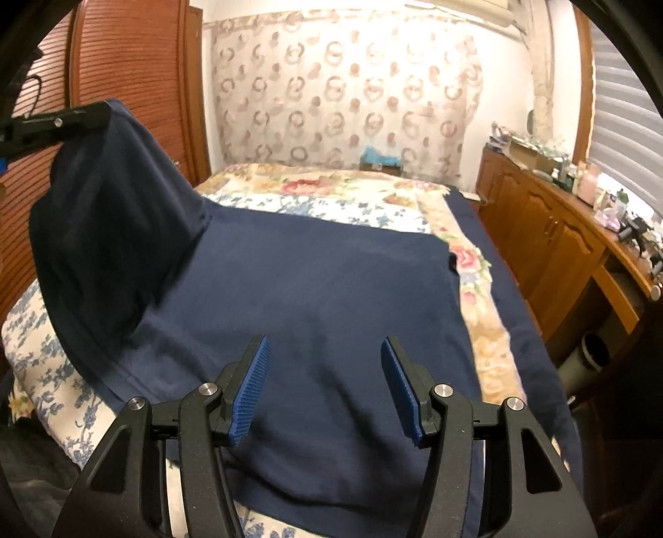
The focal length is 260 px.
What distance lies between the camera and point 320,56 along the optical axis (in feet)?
4.801

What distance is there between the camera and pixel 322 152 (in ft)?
6.515

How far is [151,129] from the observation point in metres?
0.868

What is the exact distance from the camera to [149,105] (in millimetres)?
795

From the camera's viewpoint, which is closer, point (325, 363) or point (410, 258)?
point (325, 363)

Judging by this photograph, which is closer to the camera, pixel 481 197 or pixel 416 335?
pixel 416 335

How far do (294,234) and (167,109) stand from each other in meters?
1.261

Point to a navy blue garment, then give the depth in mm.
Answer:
(311, 269), 264 mm

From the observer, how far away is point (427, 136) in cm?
171.2

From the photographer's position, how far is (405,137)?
1771 mm

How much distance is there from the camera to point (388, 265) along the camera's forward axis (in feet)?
0.837

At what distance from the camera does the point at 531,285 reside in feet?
3.515

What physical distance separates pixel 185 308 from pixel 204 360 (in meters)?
0.065

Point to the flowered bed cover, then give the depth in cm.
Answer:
(489, 331), 52.4 cm

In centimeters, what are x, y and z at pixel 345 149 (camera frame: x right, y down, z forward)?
(17.3, -103.3, 194.0)

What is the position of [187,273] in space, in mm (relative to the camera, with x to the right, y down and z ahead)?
(-152, -1, 254)

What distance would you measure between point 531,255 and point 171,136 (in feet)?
6.722

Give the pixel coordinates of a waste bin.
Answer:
(589,356)

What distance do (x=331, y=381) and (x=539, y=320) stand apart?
4.483ft

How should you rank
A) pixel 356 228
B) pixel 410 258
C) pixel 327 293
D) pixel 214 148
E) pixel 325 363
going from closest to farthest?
pixel 325 363 < pixel 327 293 < pixel 410 258 < pixel 356 228 < pixel 214 148
